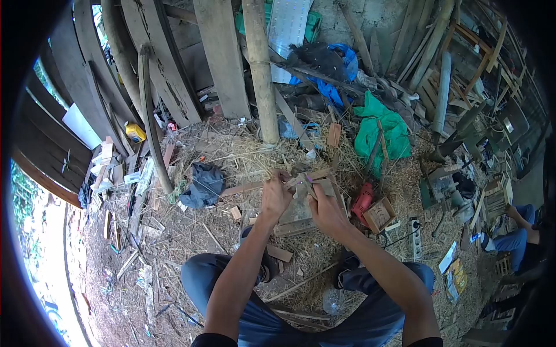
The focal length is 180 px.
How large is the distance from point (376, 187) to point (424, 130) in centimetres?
68.4

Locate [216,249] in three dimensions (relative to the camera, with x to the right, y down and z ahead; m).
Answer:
(-0.316, 0.329, 0.739)

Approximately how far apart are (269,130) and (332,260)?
659mm

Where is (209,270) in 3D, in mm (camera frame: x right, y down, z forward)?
(-154, 188, 308)

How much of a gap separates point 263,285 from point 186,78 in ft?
3.810

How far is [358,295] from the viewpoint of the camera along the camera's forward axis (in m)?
0.644

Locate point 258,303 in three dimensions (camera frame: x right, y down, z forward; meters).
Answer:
(-0.065, 0.309, 0.359)

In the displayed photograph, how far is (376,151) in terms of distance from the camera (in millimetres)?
781

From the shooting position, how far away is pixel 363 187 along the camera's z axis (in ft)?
2.495

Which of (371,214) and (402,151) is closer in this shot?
(371,214)

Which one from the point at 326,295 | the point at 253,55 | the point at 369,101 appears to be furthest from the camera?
the point at 369,101

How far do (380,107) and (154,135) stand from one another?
1.132 m

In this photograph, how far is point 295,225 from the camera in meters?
0.610

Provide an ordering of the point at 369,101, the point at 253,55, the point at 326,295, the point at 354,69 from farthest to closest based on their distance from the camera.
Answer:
the point at 354,69, the point at 369,101, the point at 326,295, the point at 253,55

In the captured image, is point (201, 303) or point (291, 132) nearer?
point (201, 303)

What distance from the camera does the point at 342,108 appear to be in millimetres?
894

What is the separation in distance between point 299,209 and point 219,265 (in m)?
0.316

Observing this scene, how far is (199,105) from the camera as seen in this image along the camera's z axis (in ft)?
3.177

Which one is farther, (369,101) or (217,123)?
(217,123)

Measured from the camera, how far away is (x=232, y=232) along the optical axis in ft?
2.513

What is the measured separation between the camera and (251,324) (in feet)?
0.996

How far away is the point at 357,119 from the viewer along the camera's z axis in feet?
2.752

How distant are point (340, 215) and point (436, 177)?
666 millimetres
